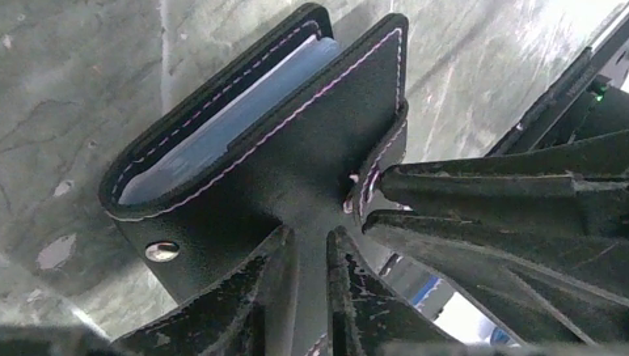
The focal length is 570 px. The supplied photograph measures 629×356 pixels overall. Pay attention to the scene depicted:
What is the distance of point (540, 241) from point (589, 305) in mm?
24

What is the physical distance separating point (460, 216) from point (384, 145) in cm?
3.1

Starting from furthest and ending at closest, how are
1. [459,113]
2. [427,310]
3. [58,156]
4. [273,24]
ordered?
[427,310] > [459,113] > [273,24] > [58,156]

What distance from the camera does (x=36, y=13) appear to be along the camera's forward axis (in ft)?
0.295

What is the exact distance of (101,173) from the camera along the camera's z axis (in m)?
0.115

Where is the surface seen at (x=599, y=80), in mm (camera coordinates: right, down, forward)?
(179, -61, 346)

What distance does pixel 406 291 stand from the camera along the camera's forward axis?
30.4 centimetres

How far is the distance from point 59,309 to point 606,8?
0.332 m

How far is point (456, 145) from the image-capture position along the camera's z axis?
0.838 feet

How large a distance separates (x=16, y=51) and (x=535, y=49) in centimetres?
24.2

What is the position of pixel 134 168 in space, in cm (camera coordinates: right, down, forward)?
(-3.7, -0.2, 11.6)

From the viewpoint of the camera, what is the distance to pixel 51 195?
0.109m

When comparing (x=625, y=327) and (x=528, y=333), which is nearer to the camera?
(x=625, y=327)

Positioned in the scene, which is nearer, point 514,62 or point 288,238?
point 288,238

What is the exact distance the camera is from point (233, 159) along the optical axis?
0.377 ft

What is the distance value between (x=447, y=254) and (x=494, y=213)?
0.021m

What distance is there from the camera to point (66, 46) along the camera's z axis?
0.096 meters

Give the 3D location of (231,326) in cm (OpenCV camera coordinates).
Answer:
(-1.2, 2.1, 8.2)

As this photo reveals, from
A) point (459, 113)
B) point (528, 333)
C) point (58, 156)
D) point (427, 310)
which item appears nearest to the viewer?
point (58, 156)

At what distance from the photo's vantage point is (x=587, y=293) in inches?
5.38

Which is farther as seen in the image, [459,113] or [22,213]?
[459,113]

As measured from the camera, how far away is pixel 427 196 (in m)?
0.161

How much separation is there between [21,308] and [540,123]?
28.3 cm
